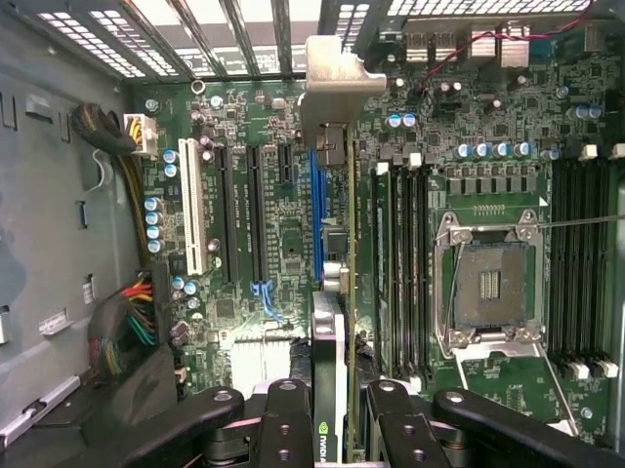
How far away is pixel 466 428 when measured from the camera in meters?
0.092

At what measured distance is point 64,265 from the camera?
180mm

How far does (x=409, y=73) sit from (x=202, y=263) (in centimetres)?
18.2

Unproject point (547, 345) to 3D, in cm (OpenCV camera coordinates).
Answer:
(16.9, 7.7, 27.2)

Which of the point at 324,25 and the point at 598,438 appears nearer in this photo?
the point at 324,25

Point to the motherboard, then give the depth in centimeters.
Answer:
(265,206), 25.6 centimeters

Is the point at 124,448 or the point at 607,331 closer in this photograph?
the point at 124,448

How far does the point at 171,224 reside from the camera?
25.5cm

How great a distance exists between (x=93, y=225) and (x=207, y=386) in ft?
0.440

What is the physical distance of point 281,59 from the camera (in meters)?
0.222

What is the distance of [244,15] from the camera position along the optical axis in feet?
0.543

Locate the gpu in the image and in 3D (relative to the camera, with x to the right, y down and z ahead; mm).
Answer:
[333, 361], at (7, 42, 132)

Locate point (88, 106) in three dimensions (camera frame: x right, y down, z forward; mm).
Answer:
(-111, -66, 190)

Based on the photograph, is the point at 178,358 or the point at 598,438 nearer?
the point at 178,358

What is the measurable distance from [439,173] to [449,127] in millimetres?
31

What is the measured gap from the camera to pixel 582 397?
0.278 meters

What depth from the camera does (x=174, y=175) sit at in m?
0.245

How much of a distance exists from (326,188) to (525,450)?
0.636 ft

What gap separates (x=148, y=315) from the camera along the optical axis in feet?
0.782
